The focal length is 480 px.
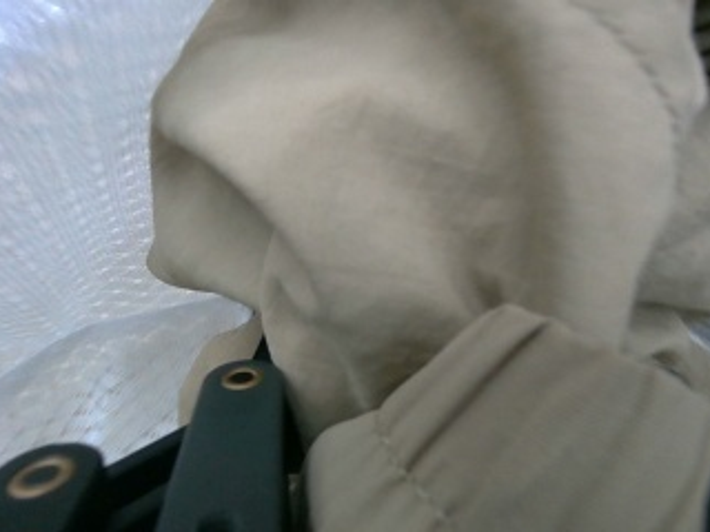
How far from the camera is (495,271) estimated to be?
71 millimetres

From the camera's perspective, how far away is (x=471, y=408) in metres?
0.059

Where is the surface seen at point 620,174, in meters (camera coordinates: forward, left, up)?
(0.065, -0.037, 0.013)

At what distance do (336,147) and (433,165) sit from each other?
0.050 feet

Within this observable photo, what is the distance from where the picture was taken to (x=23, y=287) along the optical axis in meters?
0.173

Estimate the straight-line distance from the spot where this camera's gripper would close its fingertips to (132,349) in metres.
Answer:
0.111

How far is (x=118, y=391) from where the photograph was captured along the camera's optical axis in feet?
0.544

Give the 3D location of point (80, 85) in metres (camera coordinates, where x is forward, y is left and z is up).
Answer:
(0.202, 0.112, 0.074)

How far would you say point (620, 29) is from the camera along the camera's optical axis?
0.064 m

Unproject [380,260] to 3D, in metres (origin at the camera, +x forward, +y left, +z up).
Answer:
(0.072, -0.004, 0.001)

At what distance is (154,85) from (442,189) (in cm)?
17.7

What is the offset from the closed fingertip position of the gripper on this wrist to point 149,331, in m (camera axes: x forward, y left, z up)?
(0.061, 0.088, -0.016)

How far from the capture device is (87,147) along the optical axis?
0.193 m

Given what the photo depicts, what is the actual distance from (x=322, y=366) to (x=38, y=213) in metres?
0.155

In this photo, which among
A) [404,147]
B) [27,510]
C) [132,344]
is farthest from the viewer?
[132,344]

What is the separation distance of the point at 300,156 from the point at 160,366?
0.123 meters

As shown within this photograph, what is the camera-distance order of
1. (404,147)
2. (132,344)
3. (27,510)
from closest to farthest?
(27,510)
(404,147)
(132,344)

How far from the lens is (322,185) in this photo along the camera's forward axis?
74mm

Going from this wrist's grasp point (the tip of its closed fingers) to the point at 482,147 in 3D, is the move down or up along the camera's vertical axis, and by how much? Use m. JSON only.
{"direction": "up", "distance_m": 0.025}

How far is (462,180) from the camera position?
0.072 m

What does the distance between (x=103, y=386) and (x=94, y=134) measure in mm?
99

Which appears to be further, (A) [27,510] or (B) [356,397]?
(B) [356,397]

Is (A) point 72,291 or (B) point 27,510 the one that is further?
(A) point 72,291

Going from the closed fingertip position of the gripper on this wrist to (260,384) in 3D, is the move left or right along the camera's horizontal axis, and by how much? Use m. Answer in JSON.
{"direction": "left", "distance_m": 0.030}

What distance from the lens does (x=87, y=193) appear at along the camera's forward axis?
0.187 m

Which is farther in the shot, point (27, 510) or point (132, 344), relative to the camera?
point (132, 344)
